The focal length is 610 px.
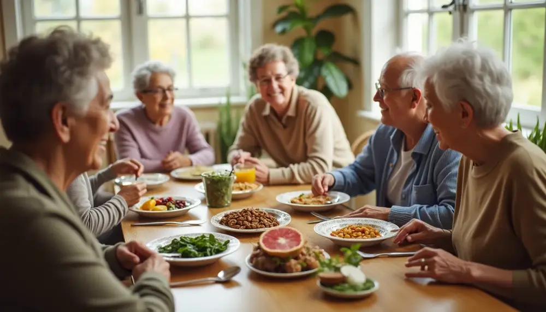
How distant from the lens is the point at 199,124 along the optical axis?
4.57m

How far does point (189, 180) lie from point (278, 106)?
25.1 inches

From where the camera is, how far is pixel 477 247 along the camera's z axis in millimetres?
1695

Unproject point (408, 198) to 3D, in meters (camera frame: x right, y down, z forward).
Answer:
(0.51, 0.16, 2.33)

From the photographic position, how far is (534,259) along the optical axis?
155 cm

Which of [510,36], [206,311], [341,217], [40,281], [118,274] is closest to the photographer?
[40,281]

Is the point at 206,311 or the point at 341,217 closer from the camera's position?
the point at 206,311

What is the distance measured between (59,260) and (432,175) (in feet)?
4.66

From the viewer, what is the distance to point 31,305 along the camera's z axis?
46.1 inches

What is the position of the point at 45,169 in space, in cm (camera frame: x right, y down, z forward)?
(-49, 3, 133)

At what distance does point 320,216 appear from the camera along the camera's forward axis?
7.34 ft

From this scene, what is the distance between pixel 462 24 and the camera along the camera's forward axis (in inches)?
133

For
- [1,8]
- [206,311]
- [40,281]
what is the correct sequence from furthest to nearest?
[1,8] → [206,311] → [40,281]

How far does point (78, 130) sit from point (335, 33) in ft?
11.6

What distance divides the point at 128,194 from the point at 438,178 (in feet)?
3.79

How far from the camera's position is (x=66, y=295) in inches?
45.4

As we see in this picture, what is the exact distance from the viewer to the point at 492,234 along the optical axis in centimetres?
165

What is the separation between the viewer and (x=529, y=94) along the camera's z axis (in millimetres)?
3035

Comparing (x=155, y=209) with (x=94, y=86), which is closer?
(x=94, y=86)

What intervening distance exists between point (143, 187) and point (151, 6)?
262 centimetres

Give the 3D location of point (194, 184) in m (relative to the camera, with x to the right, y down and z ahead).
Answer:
(-0.37, 0.13, 2.92)

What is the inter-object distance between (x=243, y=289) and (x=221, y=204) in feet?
2.91
